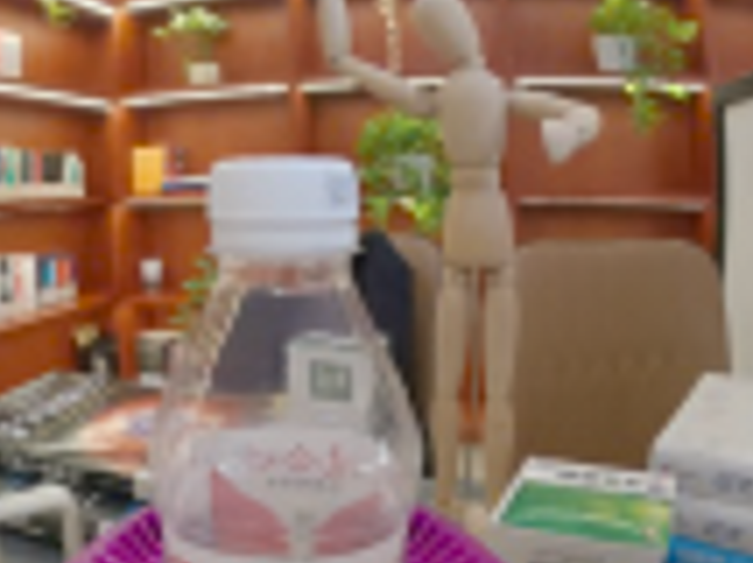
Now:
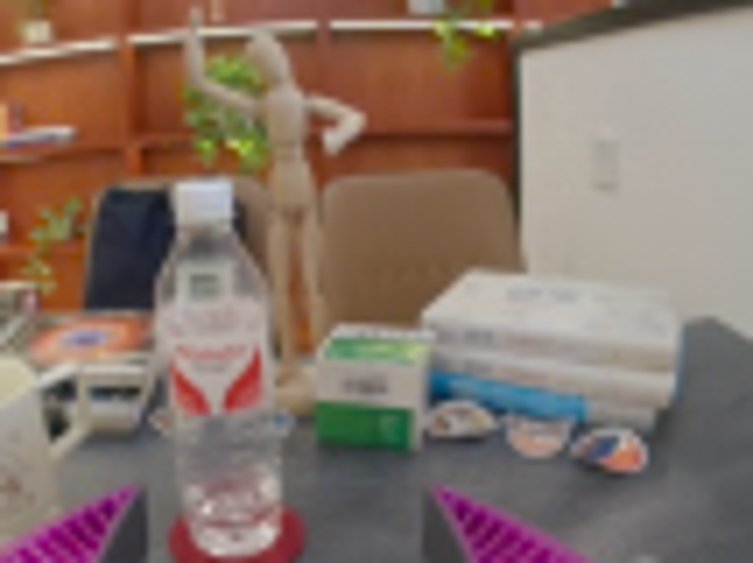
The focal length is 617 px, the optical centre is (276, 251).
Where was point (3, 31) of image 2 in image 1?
[168, 69]
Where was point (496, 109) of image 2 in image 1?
[689, 182]
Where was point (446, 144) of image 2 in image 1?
[634, 218]
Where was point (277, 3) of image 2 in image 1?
hidden
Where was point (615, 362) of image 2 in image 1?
out of view
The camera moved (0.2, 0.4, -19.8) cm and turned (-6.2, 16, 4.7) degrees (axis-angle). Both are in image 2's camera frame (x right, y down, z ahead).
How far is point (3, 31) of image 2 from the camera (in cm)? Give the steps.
Match in image 1: (168, 69)
Lens distortion: too large to triangulate
Depth by eye ~ 248.7 cm
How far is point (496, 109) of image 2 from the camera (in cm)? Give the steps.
Match in image 1: (689, 182)
Lens distortion: too large to triangulate
Depth by eye ~ 242.2 cm
